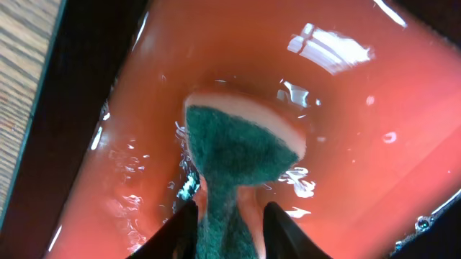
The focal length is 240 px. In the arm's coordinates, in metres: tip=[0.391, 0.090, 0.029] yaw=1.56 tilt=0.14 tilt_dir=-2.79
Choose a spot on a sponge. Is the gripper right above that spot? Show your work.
Sponge: pixel (247, 143)
Where the gripper would land: (228, 212)
Gap right in the picture ≈ 0.006 m
Gap up in the picture ≈ 0.032 m
Picture right, in the arm's axes = (cos(yaw), sin(yaw)) = (cos(1.56), sin(1.56)) = (0.011, 1.000)
Picture up, in the arm's axes = (-sin(yaw), cos(yaw)) = (-1.000, 0.011)
Move = gap right * picture right + gap up * picture up = 0.006 * (0.011, 1.000) + 0.032 * (-1.000, 0.011) = (-0.032, 0.006) m
Target = tip + move = (0.391, 0.090) + (-0.032, 0.006) = (0.359, 0.096) m
Distance to move = sqrt((-0.032)^2 + 0.006^2) = 0.033 m
Lined up (within 0.02 m)? 0.033 >= 0.02, so no
